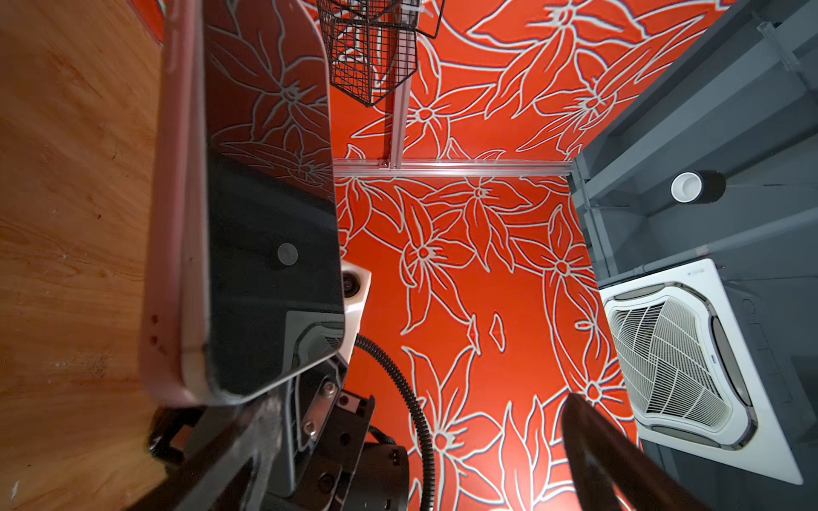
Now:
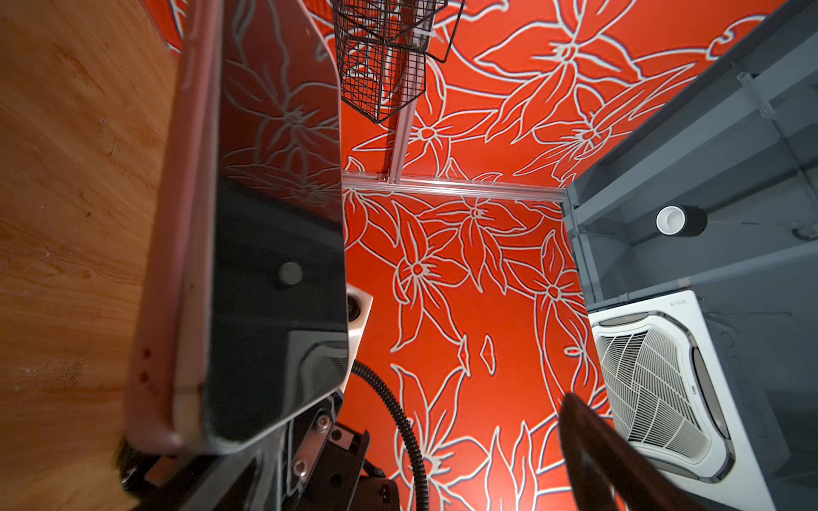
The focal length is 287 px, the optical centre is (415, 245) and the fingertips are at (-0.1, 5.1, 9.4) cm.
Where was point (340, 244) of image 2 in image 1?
[334, 225]
